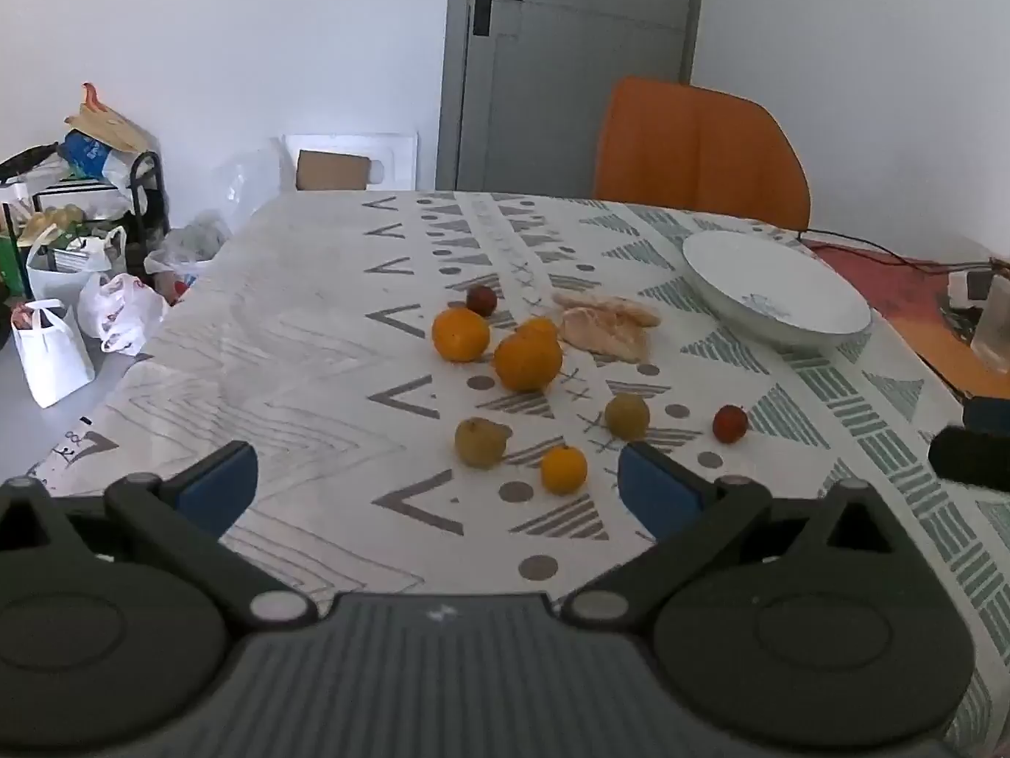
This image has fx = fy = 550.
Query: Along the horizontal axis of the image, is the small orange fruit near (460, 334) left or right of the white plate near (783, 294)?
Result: left
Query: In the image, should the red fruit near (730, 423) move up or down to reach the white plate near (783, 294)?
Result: up
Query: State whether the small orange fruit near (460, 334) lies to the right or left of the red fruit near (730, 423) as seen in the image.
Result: left
